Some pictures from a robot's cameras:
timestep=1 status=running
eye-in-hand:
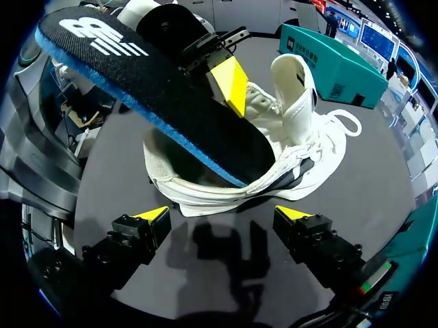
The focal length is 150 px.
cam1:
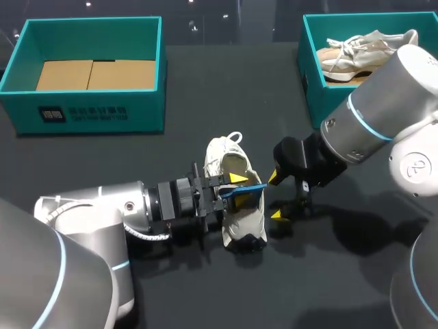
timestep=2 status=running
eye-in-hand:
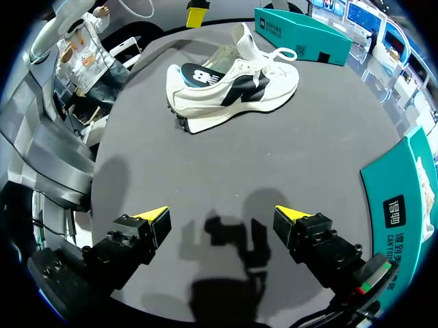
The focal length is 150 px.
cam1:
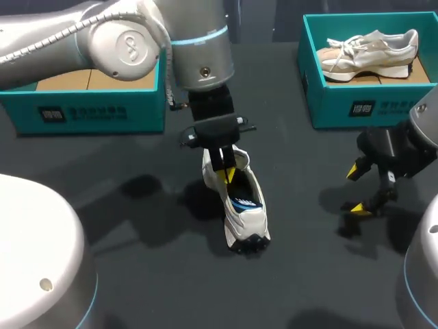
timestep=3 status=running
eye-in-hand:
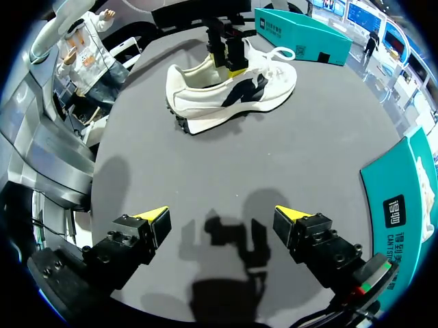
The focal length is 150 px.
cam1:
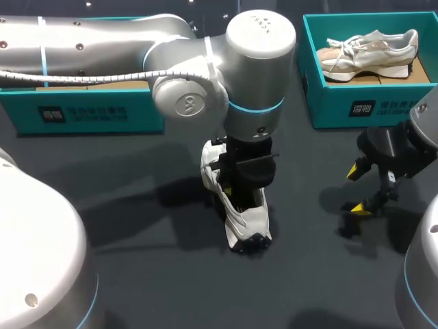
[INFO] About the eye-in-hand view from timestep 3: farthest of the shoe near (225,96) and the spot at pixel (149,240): The shoe near (225,96).
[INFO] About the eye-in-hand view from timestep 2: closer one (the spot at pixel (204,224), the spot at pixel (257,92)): The spot at pixel (204,224).
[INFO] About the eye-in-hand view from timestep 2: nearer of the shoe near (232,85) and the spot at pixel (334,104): The shoe near (232,85).
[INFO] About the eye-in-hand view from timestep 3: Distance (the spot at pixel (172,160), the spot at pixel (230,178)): 11.1 cm.
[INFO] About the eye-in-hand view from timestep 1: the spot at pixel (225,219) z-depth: 18.2 cm.
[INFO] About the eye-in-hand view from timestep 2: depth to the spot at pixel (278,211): 10.0 cm.
